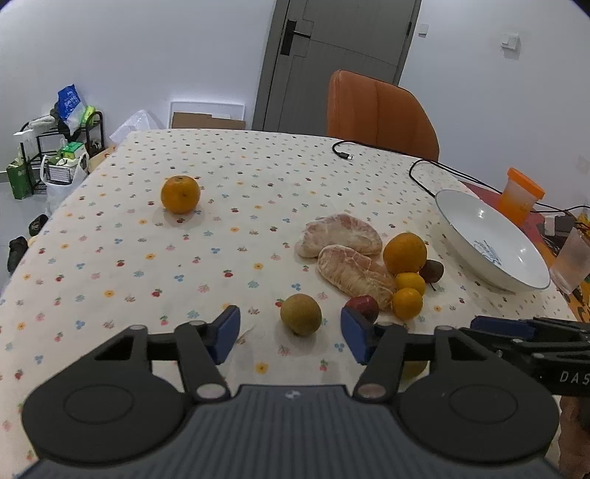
grip width for the round brownish-green fruit near (299, 310) (m):
0.028
farther of the orange-lidded cup and the round brownish-green fruit near (299, 310):
orange-lidded cup
proximity winner the orange near (181, 192) vs the dark fruit near (363, 301):
dark fruit
